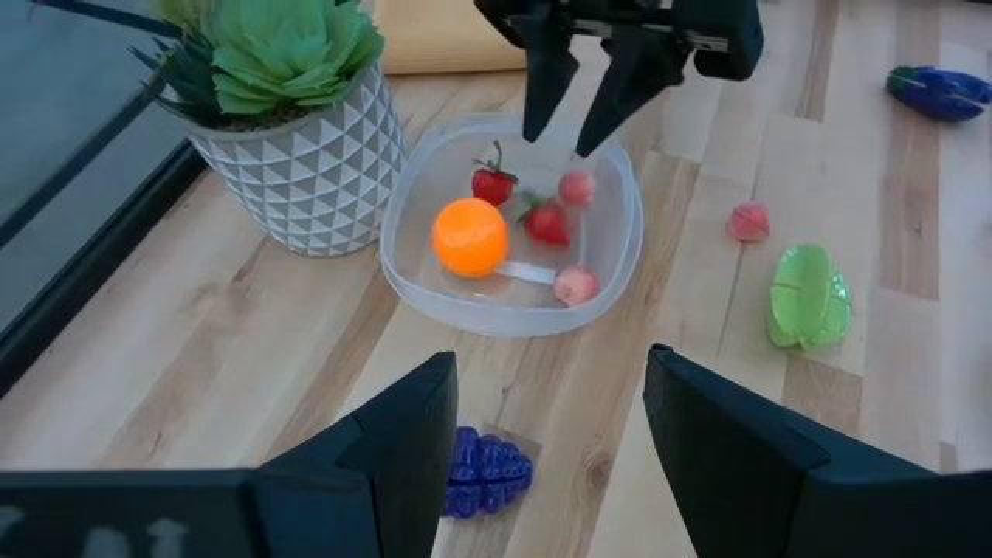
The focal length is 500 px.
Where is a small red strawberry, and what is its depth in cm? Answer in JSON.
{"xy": [493, 183], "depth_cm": 37.4}
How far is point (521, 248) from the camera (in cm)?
38.2
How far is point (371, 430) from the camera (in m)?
0.069
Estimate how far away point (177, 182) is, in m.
0.424
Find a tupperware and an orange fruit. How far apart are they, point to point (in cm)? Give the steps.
Tupperware: at (605, 230), depth ≈ 38.1 cm
Orange fruit: at (470, 233), depth ≈ 33.3 cm
Gap in the image plane ≈ 9.9 cm
Depth gap = 38.1 − 33.3 = 4.8 cm
Total distance = √(gap in the image plane² + depth gap²) = √(9.9² + 4.8²) = 11.0 cm
